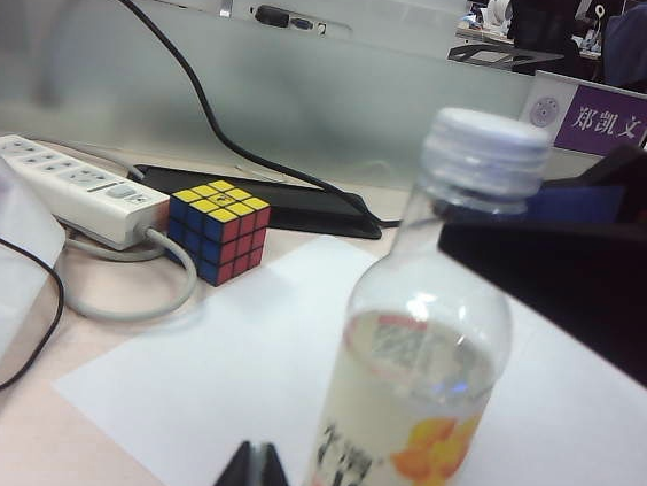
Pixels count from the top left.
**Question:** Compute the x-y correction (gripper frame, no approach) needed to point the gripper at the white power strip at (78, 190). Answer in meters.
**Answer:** Left: 0.174 meters, down: 0.084 meters

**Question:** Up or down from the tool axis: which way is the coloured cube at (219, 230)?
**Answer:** Down

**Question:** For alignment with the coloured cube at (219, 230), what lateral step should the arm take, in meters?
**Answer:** Left: 0.059 meters

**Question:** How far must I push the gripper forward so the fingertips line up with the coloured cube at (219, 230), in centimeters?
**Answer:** About 27.5 centimeters

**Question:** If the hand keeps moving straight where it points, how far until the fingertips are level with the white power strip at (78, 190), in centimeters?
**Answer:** About 31.3 centimeters

